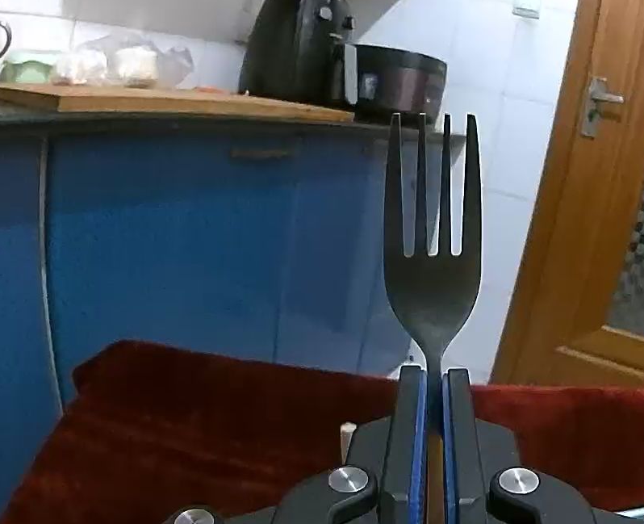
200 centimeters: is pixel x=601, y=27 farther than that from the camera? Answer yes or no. no
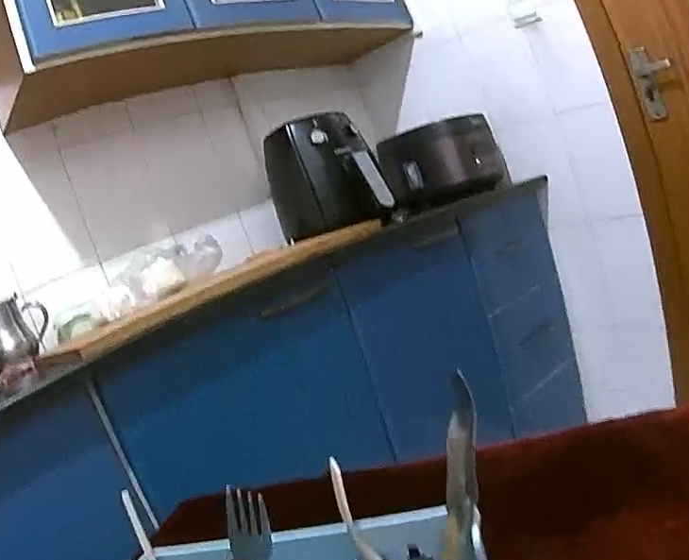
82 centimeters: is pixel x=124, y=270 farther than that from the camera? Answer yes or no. yes
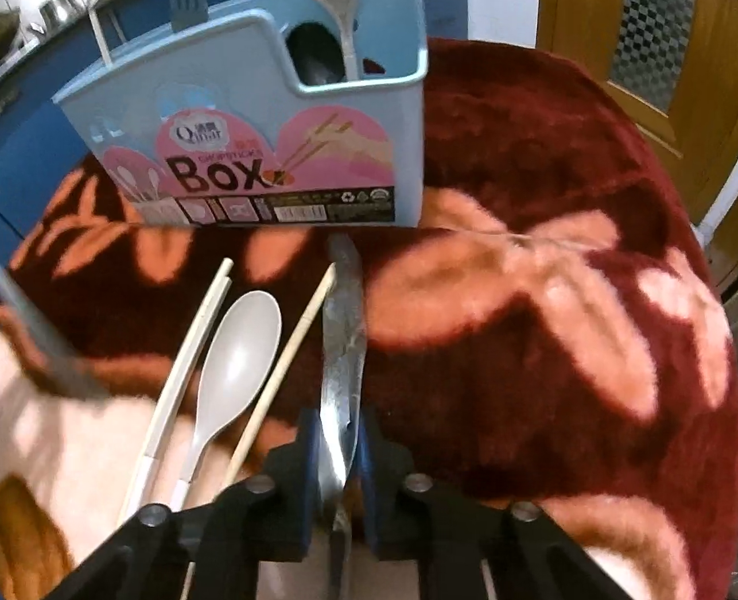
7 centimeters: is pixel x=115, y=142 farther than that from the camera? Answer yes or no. yes
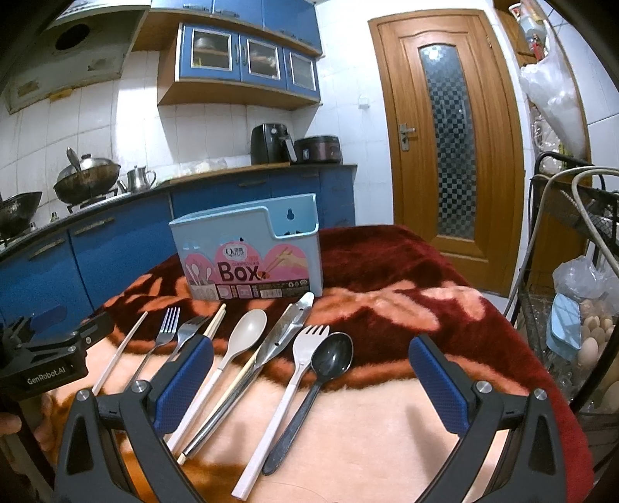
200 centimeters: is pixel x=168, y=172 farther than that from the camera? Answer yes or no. no
